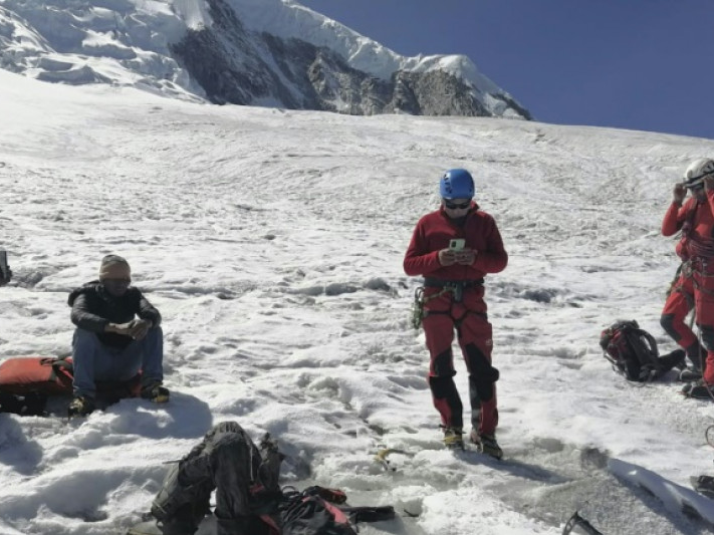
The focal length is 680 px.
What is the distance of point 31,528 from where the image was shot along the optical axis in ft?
12.8

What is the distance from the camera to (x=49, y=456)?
15.3 feet

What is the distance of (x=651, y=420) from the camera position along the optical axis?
21.0 ft

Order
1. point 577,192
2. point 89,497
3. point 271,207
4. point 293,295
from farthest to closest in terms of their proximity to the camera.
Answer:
point 577,192
point 271,207
point 293,295
point 89,497

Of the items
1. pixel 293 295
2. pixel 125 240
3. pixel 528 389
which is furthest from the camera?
pixel 125 240

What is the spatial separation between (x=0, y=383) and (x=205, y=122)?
29.9 m

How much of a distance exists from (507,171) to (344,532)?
75.0 ft

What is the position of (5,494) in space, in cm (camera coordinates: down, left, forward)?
(141, 218, 406)

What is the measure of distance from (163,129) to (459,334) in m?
29.6

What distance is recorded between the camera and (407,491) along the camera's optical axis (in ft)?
15.4

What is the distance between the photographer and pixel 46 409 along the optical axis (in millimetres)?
5547

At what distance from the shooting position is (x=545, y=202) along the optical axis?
20780 mm

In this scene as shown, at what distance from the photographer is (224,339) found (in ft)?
26.0

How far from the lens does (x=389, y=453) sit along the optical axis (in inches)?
210

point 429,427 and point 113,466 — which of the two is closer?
point 113,466

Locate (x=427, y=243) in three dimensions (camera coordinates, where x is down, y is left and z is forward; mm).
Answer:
(-193, -557, 5463)

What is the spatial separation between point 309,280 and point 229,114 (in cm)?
2917

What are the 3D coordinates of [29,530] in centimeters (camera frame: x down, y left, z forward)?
(155, 193, 387)

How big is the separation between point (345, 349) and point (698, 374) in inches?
146

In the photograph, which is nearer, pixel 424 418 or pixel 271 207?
pixel 424 418

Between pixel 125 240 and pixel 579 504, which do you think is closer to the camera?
pixel 579 504

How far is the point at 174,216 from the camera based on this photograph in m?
16.3

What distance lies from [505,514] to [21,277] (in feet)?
26.7
